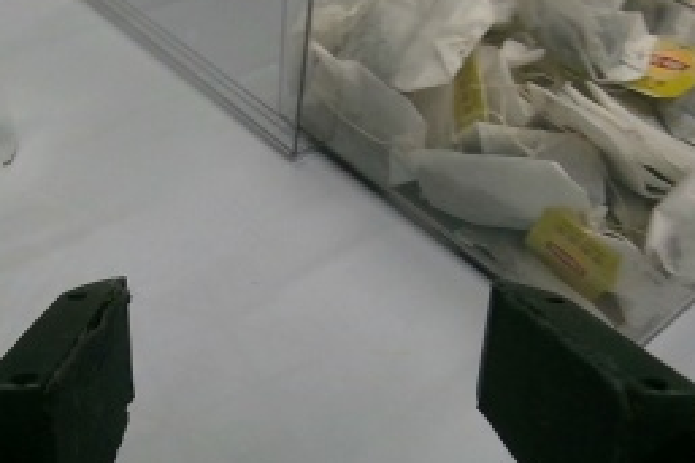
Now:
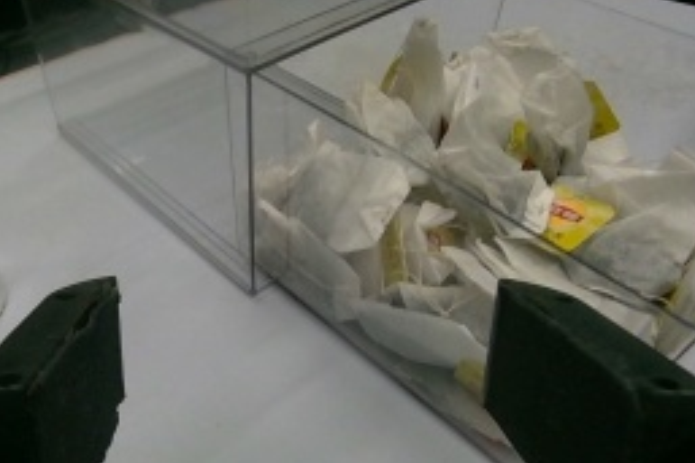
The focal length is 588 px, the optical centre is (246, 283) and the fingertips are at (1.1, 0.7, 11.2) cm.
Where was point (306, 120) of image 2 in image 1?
out of view
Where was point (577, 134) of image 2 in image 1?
out of view
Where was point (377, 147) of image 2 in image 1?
out of view
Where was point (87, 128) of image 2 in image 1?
out of view
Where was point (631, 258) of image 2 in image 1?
out of view
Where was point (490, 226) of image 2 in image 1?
[583, 67]
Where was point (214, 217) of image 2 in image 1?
[254, 82]
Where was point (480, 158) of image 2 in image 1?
out of view
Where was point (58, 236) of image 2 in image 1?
[74, 93]
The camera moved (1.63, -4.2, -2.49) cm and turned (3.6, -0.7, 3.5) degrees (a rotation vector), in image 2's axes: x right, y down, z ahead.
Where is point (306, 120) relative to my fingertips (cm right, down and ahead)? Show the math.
In image 1: out of view, so can't triangulate
Estimated depth ≈ 23.1 cm
Right of the camera = (x − centre x) × depth / focal length = (306 − 246) × 23.1 / 588 = 2.4 cm
Down from the camera = (y − centre y) × depth / focal length = (120 − 283) × 23.1 / 588 = -6.4 cm
Offset = (right, down, depth) − fingertips = (2.4, -6.4, 23.1) − (1.1, 0.7, 11.2) = (1.3, -7.1, 11.9) cm
If I closed now, would that point be between the fingertips? no
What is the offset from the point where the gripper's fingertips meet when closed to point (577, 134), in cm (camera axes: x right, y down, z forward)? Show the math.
In image 1: out of view, so can't triangulate
Estimated depth ≈ 22.9 cm
Right of the camera = (x − centre x) × depth / focal length = (577 − 246) × 22.9 / 588 = 12.9 cm
Down from the camera = (y − centre y) × depth / focal length = (134 − 283) × 22.9 / 588 = -5.8 cm
Offset = (right, down, depth) − fingertips = (12.9, -5.8, 22.9) − (1.1, 0.7, 11.2) = (11.8, -6.5, 11.7) cm
If I closed now, would that point be between the fingertips? no
